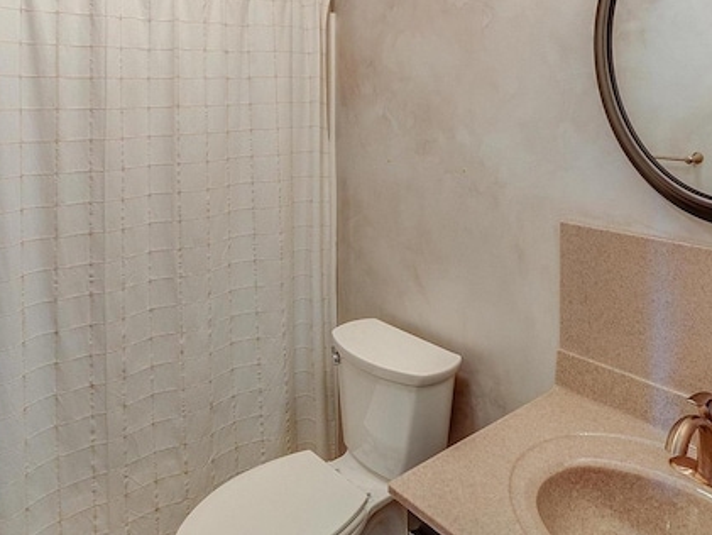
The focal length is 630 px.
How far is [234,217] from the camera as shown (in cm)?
195

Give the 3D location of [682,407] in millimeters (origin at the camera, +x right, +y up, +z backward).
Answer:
(648, -277, -1212)

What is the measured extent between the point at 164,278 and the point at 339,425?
2.73 ft

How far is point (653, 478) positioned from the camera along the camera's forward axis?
1113mm

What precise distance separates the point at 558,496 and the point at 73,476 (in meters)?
1.34

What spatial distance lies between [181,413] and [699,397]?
4.80 feet

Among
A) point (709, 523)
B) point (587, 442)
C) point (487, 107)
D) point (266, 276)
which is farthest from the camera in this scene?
point (266, 276)

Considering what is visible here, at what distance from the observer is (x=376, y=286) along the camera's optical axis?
2.01 metres

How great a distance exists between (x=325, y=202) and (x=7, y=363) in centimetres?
102

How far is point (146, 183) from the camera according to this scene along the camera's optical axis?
5.89 feet

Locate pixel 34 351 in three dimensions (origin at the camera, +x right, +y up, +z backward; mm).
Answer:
(-837, -219, -1681)

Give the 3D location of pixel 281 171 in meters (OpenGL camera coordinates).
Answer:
(-0.23, 0.30, -2.01)

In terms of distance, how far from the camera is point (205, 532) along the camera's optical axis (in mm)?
1514

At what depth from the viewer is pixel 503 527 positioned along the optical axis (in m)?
0.98

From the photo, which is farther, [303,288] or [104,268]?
[303,288]

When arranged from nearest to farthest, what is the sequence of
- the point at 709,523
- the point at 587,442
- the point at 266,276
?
the point at 709,523 < the point at 587,442 < the point at 266,276

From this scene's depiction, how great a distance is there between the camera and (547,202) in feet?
4.72

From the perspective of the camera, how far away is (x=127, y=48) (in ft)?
5.61

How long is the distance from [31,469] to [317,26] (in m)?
1.51

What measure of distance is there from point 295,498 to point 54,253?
2.93 ft

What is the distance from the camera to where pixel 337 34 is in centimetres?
202

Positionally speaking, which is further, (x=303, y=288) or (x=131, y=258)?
(x=303, y=288)
